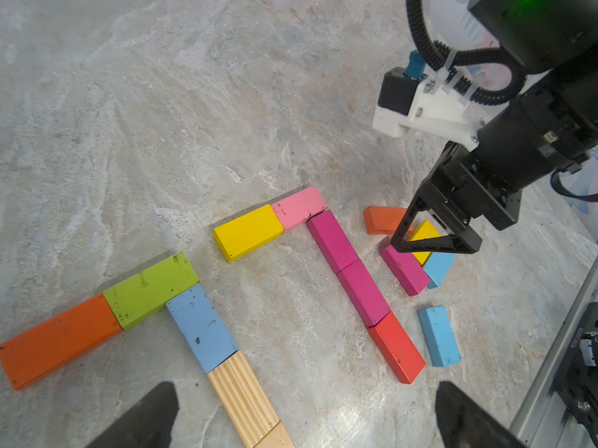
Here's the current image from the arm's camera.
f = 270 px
Operator: From the jaws, how far left or right is the wood block at pixel (x=36, y=352), in cm?
Robot: left by 16.9
Operator: Measured only along the gripper's pointing direction, how far away from the fingertips is the green block at pixel (x=139, y=297), in cm? Digits only.
Robot: 9.7
Operator: the yellow block at pixel (x=246, y=232) less than 30 cm from the end effector fingertips
Robot: Yes
Operator: Estimate how far the blue block at pixel (x=198, y=320) sits to the left or right of the gripper tips. In cm, please.
Robot: left by 8.3
